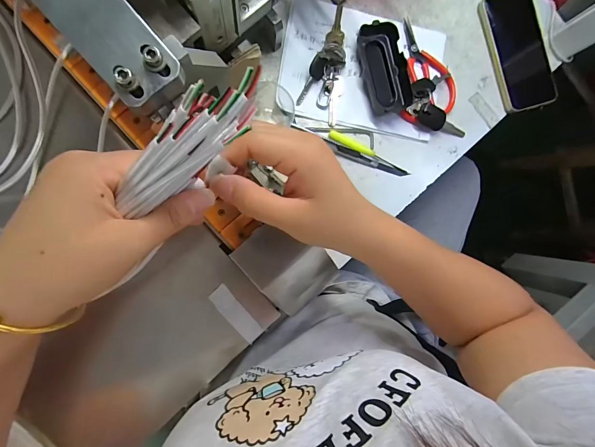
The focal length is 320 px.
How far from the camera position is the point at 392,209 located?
423 mm

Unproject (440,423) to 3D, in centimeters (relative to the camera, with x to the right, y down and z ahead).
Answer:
(7.8, 10.8, 17.2)

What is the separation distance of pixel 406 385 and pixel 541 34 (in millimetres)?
525

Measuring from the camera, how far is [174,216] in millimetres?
183

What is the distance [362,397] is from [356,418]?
0.015 m

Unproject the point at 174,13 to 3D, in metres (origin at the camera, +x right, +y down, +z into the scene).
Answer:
(-0.090, -0.154, 0.233)

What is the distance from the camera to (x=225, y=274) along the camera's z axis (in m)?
0.417

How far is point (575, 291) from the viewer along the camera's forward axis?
0.795 meters

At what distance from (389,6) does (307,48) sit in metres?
0.128

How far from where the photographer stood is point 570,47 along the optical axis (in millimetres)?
443

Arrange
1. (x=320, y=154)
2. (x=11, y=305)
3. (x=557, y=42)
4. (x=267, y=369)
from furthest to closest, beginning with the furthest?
1. (x=557, y=42)
2. (x=267, y=369)
3. (x=320, y=154)
4. (x=11, y=305)

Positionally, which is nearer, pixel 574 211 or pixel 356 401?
pixel 356 401

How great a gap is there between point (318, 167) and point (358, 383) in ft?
0.464

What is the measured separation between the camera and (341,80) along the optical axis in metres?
0.412

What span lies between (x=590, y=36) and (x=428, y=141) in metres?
0.252

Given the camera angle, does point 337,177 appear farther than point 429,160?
No

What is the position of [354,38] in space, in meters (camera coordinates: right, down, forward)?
(0.073, -0.238, 0.409)

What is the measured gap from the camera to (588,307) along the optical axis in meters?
0.712

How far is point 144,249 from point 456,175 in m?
0.550

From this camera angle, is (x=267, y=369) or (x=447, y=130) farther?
(x=447, y=130)

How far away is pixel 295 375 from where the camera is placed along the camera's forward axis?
0.236m

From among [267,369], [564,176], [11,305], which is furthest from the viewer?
[564,176]

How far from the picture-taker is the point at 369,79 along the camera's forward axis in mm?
416
